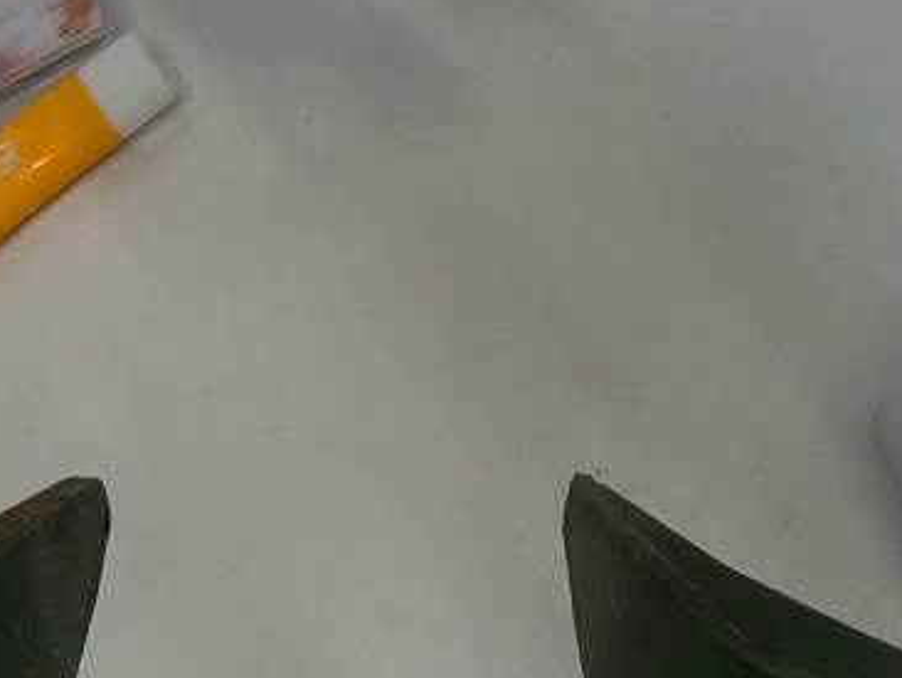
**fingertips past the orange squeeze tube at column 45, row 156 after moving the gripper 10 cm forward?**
nope

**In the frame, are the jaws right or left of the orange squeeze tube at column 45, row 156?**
right

